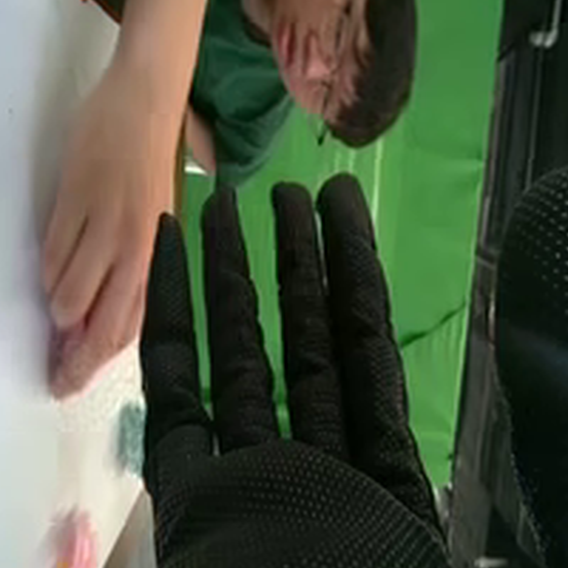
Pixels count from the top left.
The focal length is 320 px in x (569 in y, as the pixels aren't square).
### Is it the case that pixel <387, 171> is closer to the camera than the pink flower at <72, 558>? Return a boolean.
false

